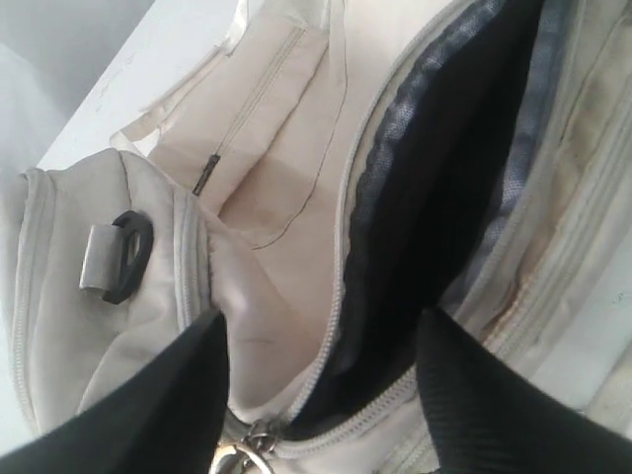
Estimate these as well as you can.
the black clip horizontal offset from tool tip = left by 9.0 centimetres
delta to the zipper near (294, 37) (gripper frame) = left by 1.9 centimetres; up by 6.8 centimetres; forward by 33.9 centimetres
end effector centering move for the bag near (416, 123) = right by 3.6 centimetres; up by 4.0 centimetres
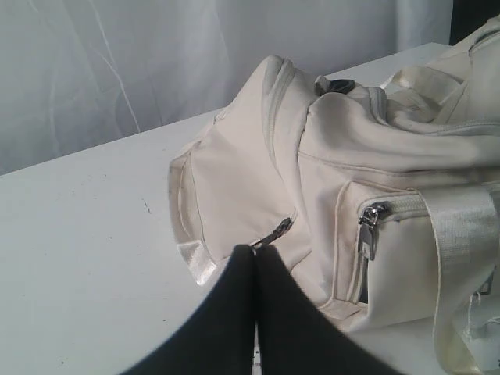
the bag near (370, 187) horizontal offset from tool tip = right by 6.6 centimetres
